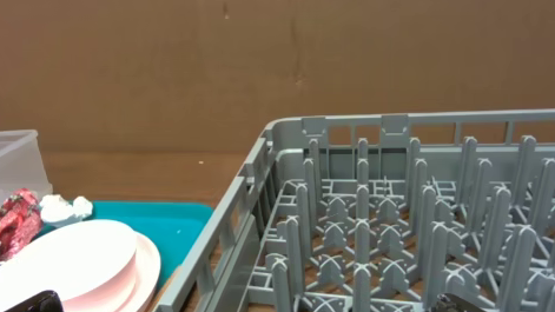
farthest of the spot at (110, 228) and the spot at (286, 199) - The spot at (286, 199).
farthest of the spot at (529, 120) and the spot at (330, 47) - The spot at (330, 47).
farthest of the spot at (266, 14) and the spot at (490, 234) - The spot at (266, 14).
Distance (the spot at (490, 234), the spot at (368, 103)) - 30.4 centimetres.
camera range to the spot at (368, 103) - 58.5 centimetres.
